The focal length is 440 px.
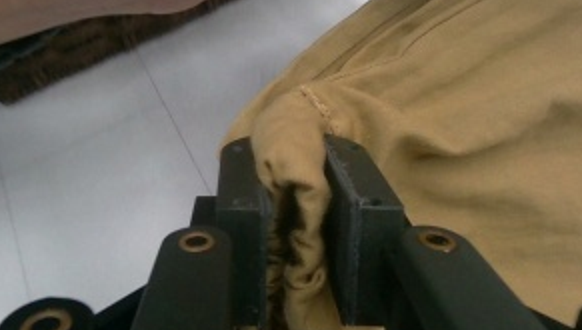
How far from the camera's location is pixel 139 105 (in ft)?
0.762

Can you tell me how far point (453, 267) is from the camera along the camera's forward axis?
66mm

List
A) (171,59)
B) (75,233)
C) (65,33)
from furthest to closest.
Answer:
1. (171,59)
2. (65,33)
3. (75,233)

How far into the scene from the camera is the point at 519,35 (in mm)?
124

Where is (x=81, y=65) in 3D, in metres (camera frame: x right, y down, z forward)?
(-0.122, -0.058, 0.240)

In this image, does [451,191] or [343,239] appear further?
[451,191]

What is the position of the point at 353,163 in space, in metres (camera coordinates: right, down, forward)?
(0.012, 0.000, 0.090)

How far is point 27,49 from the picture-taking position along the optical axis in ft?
0.600

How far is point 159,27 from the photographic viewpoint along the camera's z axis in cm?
25.0

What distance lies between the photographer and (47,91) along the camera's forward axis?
0.784 feet

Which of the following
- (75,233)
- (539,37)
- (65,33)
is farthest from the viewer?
(65,33)

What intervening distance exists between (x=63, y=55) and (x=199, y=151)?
9.8 cm

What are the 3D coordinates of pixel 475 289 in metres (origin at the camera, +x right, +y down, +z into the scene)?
(0.024, 0.016, 0.061)

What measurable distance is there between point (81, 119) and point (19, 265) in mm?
82

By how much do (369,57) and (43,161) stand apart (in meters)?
0.178

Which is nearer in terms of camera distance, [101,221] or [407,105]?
[407,105]

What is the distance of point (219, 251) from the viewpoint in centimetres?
6.6

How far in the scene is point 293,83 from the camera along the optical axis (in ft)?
0.425

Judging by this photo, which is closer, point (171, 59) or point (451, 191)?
point (451, 191)

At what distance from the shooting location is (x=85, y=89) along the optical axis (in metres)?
0.239

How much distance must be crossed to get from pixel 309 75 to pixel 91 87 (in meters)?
0.164

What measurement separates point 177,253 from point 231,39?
0.210 m

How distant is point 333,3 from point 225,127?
0.108 meters
